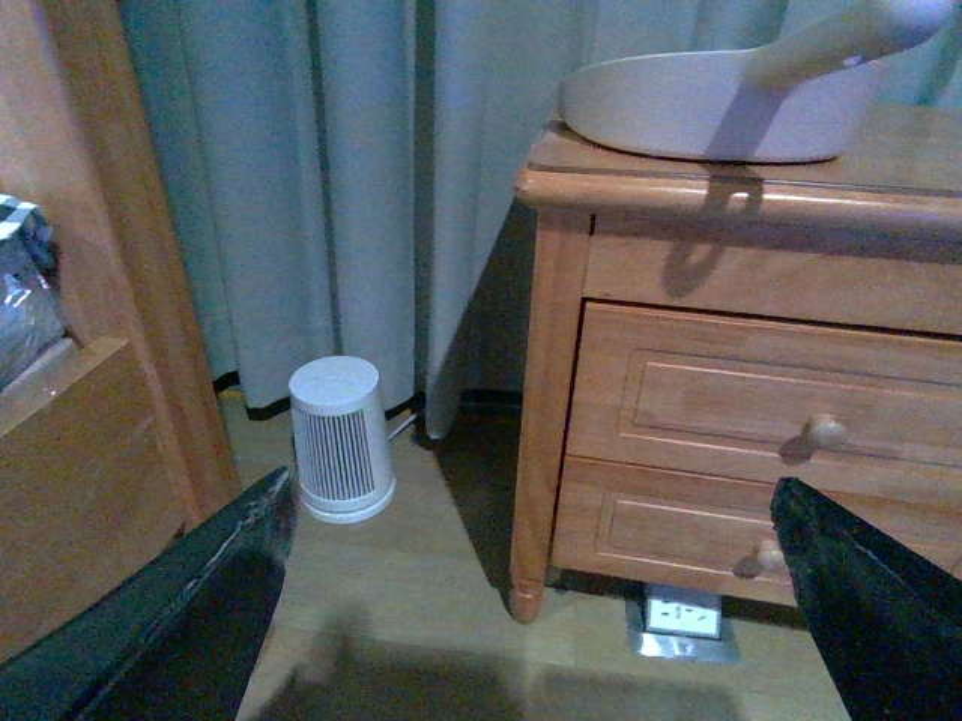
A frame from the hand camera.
Q: What distance lies between the dustpan at (677, 113) and the tips of the gripper?
A: 36.1 cm
